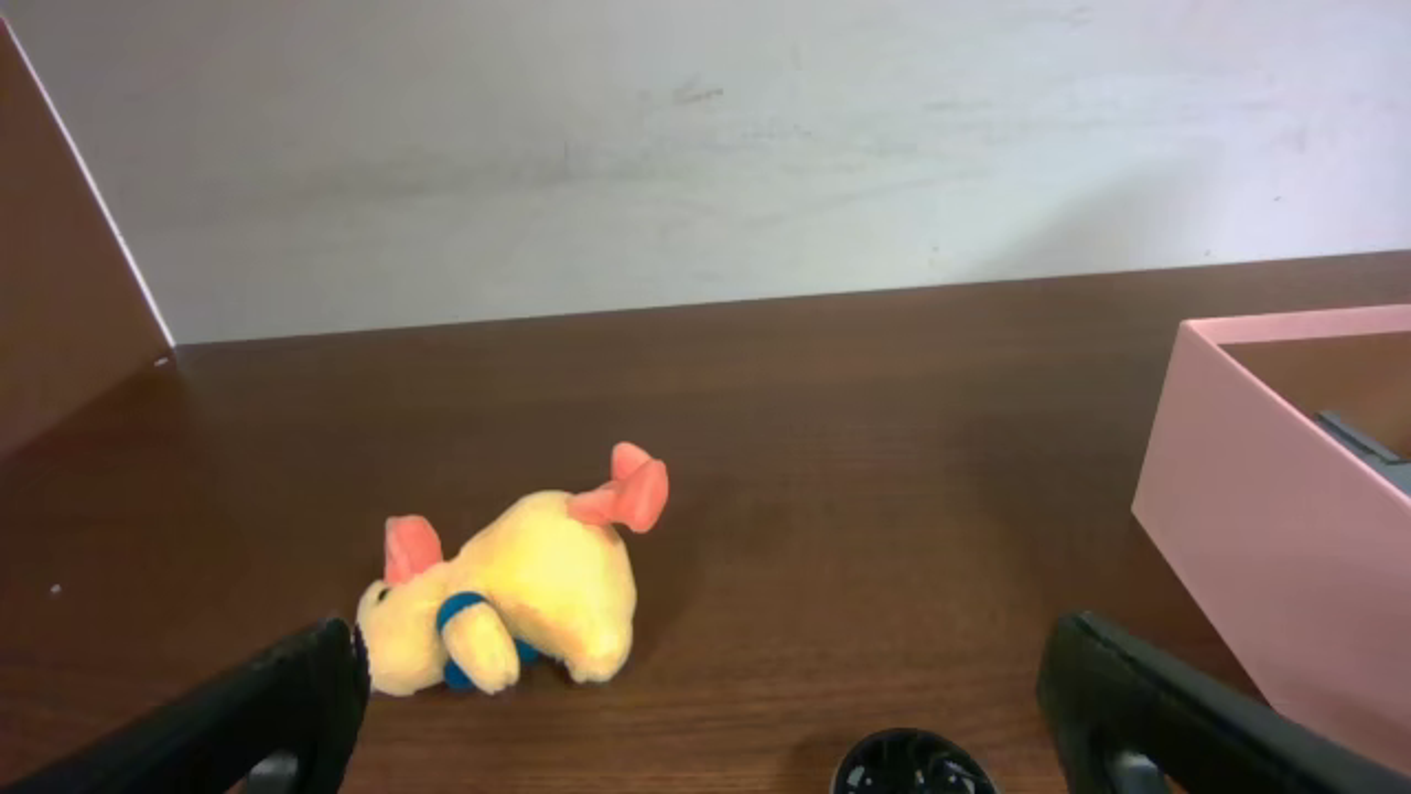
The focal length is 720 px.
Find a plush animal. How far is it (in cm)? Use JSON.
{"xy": [532, 596], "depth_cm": 28.7}
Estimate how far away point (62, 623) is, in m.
0.361
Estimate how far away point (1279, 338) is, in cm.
29.0
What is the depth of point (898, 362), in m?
0.504
